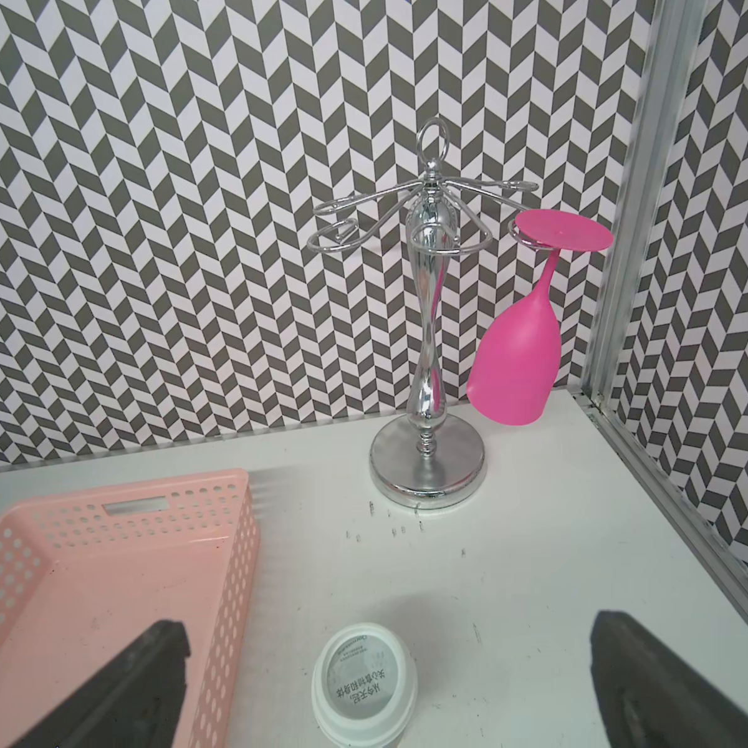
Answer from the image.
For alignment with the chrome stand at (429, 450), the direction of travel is right.
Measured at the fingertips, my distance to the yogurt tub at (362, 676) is 24.8 centimeters.
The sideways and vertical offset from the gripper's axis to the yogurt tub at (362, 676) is 0.4 centimeters to the left and 21.7 centimeters down.
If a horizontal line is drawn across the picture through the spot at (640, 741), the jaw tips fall above it.
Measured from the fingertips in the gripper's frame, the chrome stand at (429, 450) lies 7.9 centimeters to the right, 20.5 centimeters down and 37.2 centimeters forward.
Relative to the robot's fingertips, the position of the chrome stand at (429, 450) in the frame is higher.
